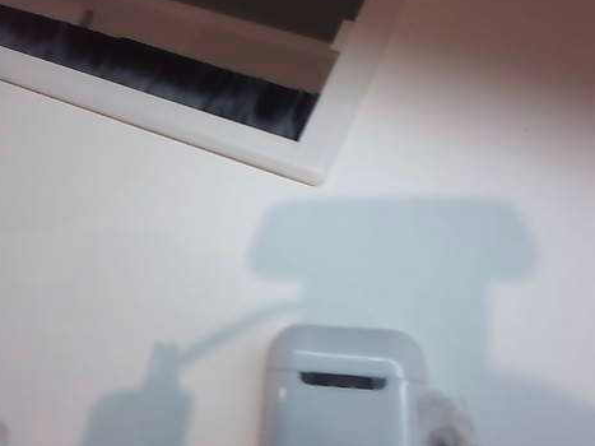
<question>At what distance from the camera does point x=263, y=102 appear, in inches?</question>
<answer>Looks like 8.3 inches.</answer>
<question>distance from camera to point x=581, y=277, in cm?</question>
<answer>Around 17.7 centimeters.</answer>
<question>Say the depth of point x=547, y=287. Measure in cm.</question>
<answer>Estimated at 17.7 centimeters.</answer>
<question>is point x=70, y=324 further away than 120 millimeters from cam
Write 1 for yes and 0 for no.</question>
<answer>1</answer>
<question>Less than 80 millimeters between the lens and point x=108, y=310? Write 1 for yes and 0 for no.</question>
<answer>0</answer>
